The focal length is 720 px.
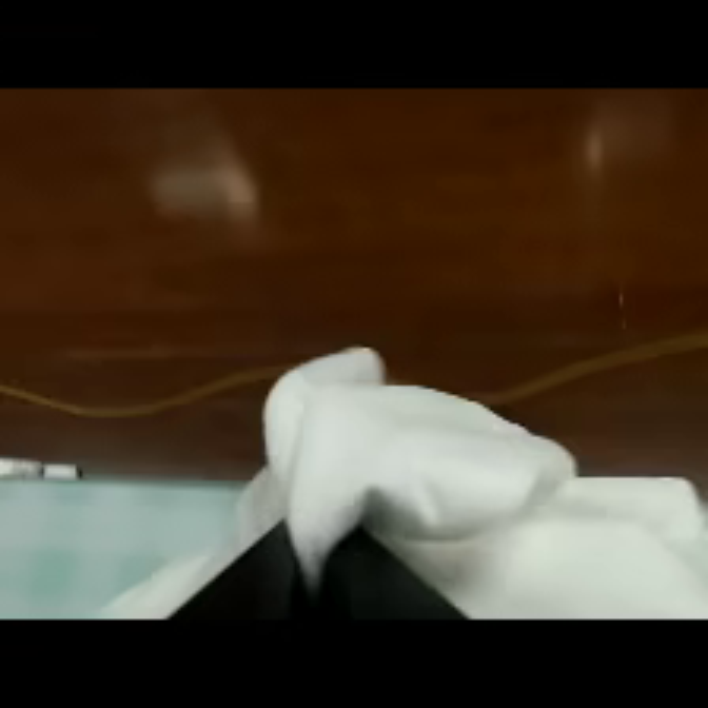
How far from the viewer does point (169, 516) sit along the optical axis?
578 mm

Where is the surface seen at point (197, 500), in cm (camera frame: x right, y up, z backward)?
(-8.8, -8.7, -58.2)

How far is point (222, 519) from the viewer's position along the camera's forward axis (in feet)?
1.870

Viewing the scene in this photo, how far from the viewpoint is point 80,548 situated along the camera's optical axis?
583mm

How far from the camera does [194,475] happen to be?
607mm

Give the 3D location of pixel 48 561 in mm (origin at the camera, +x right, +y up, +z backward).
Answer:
(-208, -135, -584)

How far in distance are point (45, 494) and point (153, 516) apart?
10.0 centimetres

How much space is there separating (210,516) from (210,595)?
17.37 inches

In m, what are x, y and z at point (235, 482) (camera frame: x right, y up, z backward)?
(-0.059, -0.073, -0.597)

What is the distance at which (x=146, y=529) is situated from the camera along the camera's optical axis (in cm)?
57.7

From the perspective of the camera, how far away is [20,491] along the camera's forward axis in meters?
0.613

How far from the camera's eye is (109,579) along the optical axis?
56.8 cm

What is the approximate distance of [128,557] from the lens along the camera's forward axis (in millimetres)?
572

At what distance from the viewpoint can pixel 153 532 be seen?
1.885ft

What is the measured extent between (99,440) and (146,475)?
50mm
